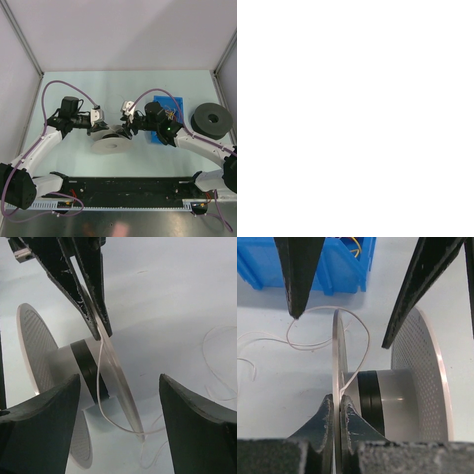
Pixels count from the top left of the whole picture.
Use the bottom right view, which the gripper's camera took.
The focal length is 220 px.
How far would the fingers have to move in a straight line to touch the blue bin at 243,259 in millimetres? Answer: 313mm.
